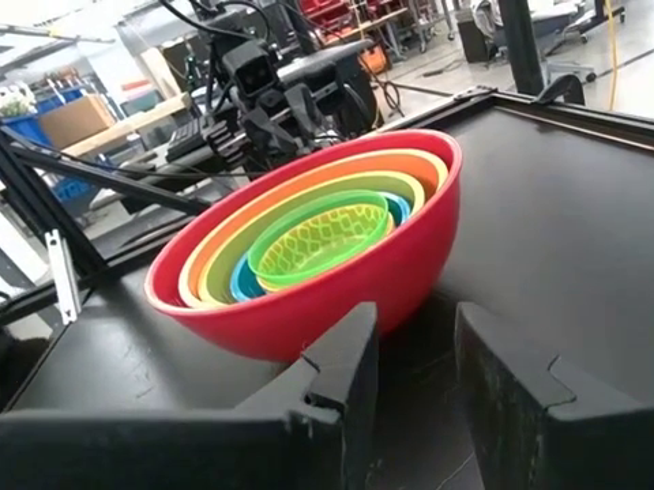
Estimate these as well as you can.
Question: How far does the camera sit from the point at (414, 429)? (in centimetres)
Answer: Around 26 centimetres.

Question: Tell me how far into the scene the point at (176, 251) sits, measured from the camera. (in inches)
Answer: Around 15 inches.

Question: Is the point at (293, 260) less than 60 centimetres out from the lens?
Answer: Yep.

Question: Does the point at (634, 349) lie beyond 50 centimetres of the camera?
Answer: Nope.

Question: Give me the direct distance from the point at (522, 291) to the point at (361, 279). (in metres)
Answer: Around 0.15 metres.

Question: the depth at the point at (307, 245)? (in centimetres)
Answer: Around 40 centimetres.

